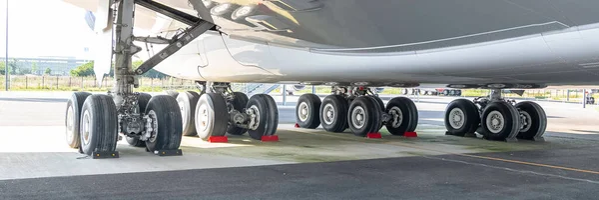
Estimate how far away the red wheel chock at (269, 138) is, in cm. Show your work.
Edges: (261, 138), (278, 138)
True span ≈ 32.2 cm
Span in the image = 278 - 261 = 17 px
Focal length ≈ 630 px
Depth = focal length * true span / span in the image = 630 * 32.2 / 17 = 1193.3 cm
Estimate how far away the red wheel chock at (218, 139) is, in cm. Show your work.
Edges: (207, 139), (228, 139)
True span ≈ 36.2 cm
Span in the image = 228 - 207 = 21 px
Depth = focal length * true span / span in the image = 630 * 36.2 / 21 = 1086.0 cm
